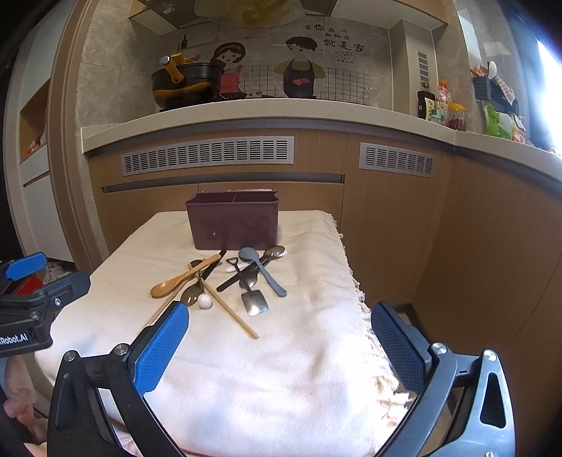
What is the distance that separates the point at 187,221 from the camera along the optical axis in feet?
1.913

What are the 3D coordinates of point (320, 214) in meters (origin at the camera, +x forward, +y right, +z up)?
(0.600, 0.114, 0.067)

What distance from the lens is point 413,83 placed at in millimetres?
708

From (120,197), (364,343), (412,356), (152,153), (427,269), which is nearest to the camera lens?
(412,356)

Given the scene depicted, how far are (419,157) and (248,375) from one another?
72.7 cm

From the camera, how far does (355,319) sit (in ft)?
0.891

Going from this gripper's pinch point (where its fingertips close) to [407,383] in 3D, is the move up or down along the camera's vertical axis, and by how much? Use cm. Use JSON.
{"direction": "down", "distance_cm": 2.2}

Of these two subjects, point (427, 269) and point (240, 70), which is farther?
point (240, 70)

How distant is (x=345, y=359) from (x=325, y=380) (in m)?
0.036

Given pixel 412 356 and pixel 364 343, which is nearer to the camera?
pixel 412 356

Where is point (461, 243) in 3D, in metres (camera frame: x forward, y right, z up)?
(0.537, 0.608, -0.015)

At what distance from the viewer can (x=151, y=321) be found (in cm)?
25.8

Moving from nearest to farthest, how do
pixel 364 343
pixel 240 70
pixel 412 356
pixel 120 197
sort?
1. pixel 412 356
2. pixel 364 343
3. pixel 120 197
4. pixel 240 70

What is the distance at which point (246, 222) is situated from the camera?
16.37 inches

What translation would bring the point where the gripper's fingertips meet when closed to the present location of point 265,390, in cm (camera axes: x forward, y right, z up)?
(5.6, -1.7, -12.2)

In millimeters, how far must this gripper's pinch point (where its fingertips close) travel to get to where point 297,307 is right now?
185

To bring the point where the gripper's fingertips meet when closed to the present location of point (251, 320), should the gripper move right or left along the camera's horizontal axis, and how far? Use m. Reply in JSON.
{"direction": "left", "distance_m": 0.041}

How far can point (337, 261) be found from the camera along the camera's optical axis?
40.3cm

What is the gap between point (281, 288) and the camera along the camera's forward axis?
336 millimetres

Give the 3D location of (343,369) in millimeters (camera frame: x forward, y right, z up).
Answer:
(203, 71, -146)

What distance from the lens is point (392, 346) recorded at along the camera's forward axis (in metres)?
0.080

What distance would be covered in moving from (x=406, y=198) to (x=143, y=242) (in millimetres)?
793

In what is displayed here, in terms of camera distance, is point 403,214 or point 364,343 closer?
point 364,343

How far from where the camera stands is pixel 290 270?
14.99 inches

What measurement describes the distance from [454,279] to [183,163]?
978mm

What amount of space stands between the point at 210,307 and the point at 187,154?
48.3 cm

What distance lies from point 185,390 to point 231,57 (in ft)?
4.390
